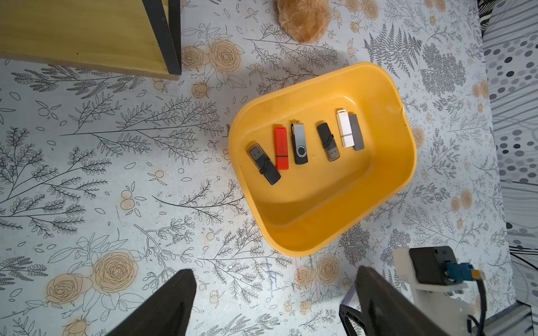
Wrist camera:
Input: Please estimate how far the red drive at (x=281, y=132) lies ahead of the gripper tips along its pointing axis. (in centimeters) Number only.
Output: 19.1
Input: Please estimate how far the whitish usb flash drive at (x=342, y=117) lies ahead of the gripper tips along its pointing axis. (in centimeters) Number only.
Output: 23.6
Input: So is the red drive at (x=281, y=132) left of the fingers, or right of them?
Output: right
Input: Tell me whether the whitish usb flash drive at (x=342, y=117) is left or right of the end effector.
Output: right
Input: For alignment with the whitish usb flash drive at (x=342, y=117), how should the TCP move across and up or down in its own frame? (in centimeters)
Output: 11.2 right, 2.1 up
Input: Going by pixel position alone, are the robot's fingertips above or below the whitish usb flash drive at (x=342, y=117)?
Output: below
